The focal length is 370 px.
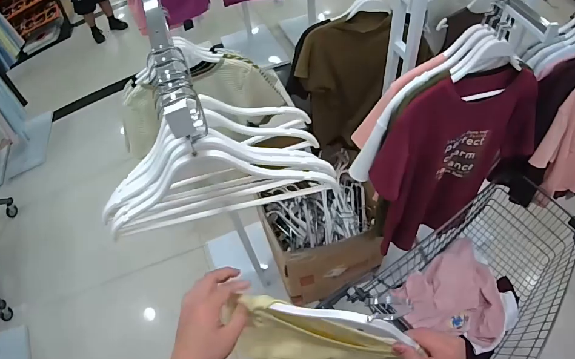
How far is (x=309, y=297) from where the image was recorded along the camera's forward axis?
5.034ft

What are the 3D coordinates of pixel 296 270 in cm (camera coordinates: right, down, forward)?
(3.1, 30.8, 124.6)

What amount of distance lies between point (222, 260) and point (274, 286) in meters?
0.272

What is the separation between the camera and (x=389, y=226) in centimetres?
96.8

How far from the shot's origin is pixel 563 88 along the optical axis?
69.2 cm

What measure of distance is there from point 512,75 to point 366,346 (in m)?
0.616

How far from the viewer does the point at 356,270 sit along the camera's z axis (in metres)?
1.466

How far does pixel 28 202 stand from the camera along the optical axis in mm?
2187

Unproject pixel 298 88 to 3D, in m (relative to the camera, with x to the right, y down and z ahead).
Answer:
(0.035, -0.298, 1.200)

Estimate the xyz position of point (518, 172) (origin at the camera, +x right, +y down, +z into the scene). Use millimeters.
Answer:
(746, -32, 1041)

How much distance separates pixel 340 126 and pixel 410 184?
24.05 inches

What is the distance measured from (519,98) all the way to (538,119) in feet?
0.361

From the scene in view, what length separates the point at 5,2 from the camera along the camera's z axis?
2890 mm

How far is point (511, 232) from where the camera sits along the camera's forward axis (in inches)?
48.76

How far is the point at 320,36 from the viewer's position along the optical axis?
1018 mm

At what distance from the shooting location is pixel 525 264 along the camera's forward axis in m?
1.183
